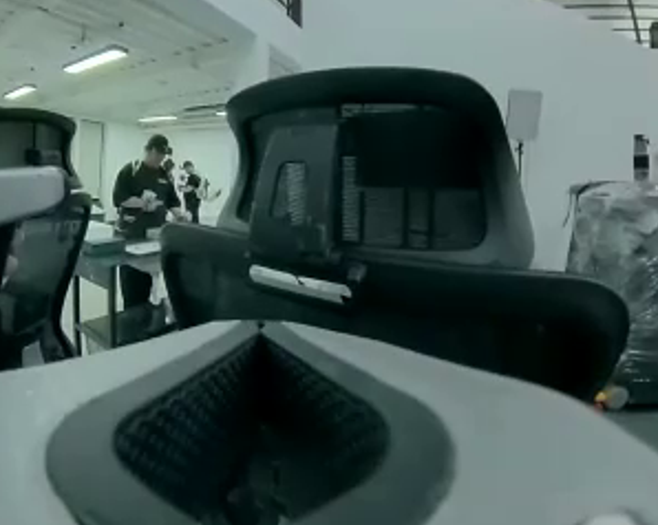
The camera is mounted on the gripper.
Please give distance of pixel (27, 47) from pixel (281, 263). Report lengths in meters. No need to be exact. 4.3 meters.
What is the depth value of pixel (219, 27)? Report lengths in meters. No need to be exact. 2.1 meters.
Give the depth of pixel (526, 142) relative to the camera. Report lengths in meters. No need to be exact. 2.5 meters.
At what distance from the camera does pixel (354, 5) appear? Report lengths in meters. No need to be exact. 2.7 meters.
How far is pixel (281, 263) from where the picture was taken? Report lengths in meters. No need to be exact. 0.3 meters.
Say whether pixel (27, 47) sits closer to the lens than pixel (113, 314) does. No.
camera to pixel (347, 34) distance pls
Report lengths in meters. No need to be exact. 2.8 meters.
